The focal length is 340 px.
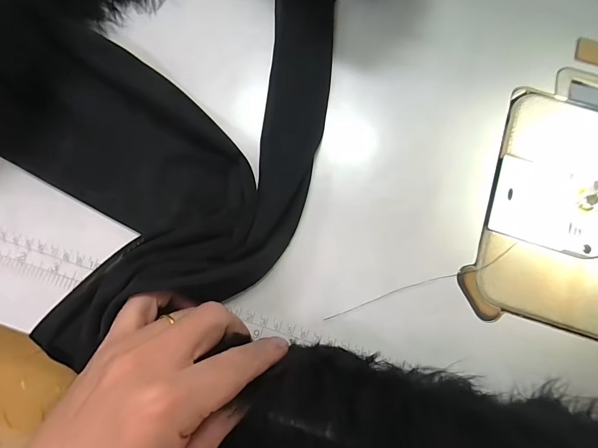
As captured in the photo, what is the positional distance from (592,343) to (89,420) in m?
0.309

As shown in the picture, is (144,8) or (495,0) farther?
(495,0)

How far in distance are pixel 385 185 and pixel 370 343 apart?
0.118 meters

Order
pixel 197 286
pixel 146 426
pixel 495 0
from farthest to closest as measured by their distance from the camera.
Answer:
1. pixel 495 0
2. pixel 197 286
3. pixel 146 426

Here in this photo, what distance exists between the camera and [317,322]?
9.62 inches

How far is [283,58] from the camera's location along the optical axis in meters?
0.273

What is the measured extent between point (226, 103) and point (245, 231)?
11.2 centimetres

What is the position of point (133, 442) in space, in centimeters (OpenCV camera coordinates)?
(-7.0, 9.3, 15.0)

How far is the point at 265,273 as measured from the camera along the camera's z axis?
24.5 centimetres

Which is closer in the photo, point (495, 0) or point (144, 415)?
point (144, 415)

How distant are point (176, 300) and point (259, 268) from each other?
0.057 m

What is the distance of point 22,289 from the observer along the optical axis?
0.248 metres

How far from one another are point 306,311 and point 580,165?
0.774 feet

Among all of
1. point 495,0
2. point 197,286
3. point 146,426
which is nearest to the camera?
point 146,426

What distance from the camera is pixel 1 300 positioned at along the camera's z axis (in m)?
0.247

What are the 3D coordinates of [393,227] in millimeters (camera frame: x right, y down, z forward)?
(72, 3, 259)

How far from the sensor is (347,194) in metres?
0.264

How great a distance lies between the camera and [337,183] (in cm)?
26.5

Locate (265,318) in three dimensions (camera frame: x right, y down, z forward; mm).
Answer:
(-24, 67, 245)

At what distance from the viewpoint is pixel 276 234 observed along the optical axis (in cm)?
24.1

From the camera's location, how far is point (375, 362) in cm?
24.0

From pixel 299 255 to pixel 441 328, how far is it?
0.376 ft

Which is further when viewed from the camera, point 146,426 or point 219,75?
point 219,75
